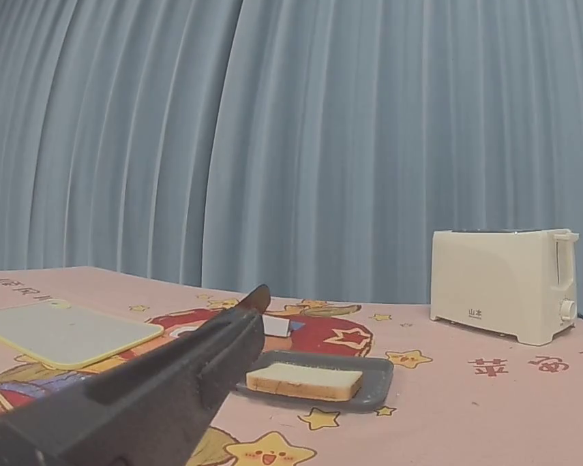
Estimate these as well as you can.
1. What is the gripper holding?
The gripper doesn't appear to be holding anything.
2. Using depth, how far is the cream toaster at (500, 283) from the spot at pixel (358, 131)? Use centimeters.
86.4 centimetres
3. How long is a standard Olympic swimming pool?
An Olympic swimming pool is 50 metres long.
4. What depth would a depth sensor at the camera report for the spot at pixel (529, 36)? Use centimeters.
93.2 centimetres
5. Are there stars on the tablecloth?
Yes, the tablecloth has cartoon stars on it.
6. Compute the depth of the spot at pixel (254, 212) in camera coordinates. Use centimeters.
134.0 centimetres
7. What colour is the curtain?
Greyish blue
